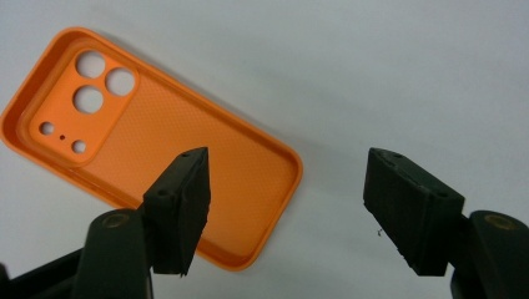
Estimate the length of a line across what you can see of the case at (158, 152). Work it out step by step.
Physical size ≈ 15.6 cm
Edges: (28, 76), (275, 221)
Size in the image = sqrt((275 - 28)^2 + (221 - 76)^2) = 286 px
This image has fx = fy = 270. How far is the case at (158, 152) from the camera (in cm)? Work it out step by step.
Distance from the camera = focal length * physical size / size in the image = 270 * 15.6 / 286 = 14.7 cm
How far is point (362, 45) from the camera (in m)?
0.168
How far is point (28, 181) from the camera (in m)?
0.152
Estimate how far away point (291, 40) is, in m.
0.166
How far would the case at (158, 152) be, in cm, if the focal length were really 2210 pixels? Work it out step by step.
Distance from the camera = focal length * physical size / size in the image = 2210 * 15.6 / 286 = 120.5 cm
